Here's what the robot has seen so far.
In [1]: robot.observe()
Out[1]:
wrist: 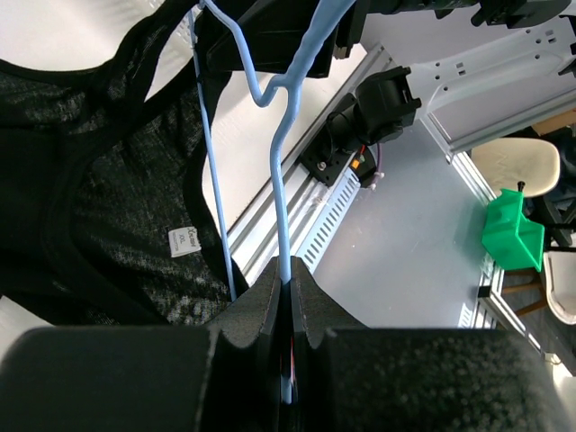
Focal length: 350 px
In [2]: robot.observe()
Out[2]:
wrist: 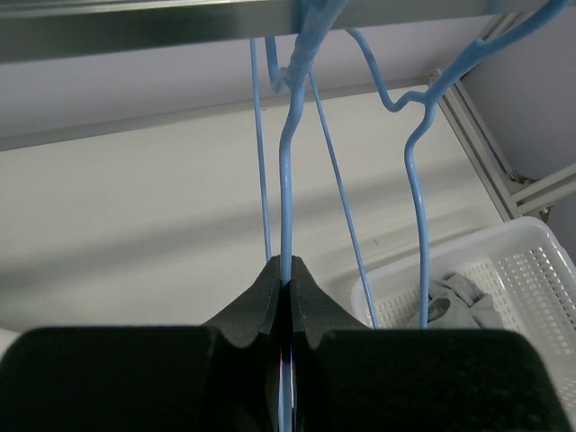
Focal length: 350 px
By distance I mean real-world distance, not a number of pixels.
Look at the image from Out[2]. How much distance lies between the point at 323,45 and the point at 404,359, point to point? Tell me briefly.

Close to 62.9 centimeters.

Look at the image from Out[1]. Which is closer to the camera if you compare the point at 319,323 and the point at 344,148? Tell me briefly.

The point at 319,323, by the look of it.

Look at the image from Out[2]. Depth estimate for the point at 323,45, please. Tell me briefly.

The depth is 58.1 centimeters.

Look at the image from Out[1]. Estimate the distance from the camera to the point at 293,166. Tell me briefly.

About 52.3 centimeters from the camera.

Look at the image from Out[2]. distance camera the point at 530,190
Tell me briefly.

The depth is 58.5 centimeters.

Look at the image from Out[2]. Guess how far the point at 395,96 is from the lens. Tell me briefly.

Depth: 71.0 centimeters.

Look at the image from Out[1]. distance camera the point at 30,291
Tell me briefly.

It's roughly 31.0 centimeters from the lens.

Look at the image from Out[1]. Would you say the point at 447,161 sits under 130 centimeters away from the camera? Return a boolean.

True

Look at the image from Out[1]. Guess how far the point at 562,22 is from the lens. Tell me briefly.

It's roughly 42.1 centimeters from the lens.

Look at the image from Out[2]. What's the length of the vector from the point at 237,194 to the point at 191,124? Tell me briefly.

Around 15.0 centimeters, point to point.

